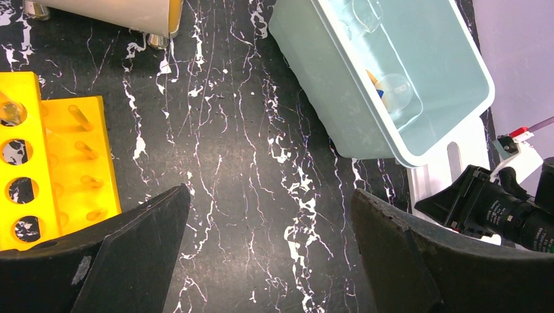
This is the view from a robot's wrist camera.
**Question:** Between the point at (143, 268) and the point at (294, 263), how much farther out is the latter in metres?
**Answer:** 0.306 m

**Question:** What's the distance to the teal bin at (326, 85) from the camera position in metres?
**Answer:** 0.372 m

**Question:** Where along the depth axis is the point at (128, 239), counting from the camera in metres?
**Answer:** 0.089 m

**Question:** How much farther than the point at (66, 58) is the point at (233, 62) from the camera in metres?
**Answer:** 0.079 m

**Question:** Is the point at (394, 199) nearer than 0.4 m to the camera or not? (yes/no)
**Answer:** no

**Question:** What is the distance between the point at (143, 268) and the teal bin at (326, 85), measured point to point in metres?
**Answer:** 0.327 m

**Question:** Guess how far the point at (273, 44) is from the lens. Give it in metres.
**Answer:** 0.431 m

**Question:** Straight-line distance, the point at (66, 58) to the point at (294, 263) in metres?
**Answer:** 0.389 m

